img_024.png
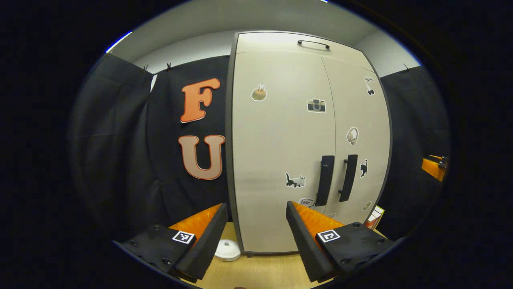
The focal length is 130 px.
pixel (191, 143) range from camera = 73.5 cm
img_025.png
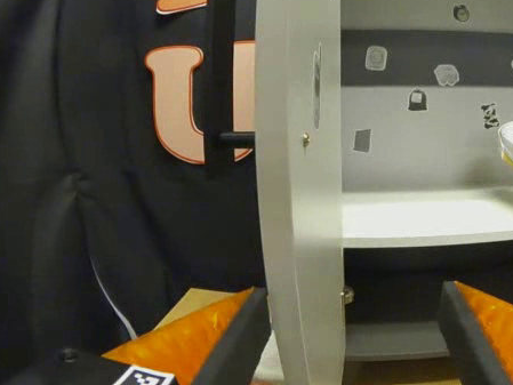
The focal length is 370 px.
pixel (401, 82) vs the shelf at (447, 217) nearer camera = the shelf at (447, 217)
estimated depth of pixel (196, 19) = 79.6 cm
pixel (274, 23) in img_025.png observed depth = 13.5 cm
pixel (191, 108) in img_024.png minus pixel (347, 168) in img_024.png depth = 46.8 cm
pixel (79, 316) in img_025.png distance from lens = 95.5 cm
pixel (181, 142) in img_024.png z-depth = 73.4 cm
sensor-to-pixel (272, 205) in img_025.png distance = 15.7 cm
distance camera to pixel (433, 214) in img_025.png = 45.2 cm
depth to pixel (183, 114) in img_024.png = 73.7 cm
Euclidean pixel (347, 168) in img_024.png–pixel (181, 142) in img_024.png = 86.2 cm
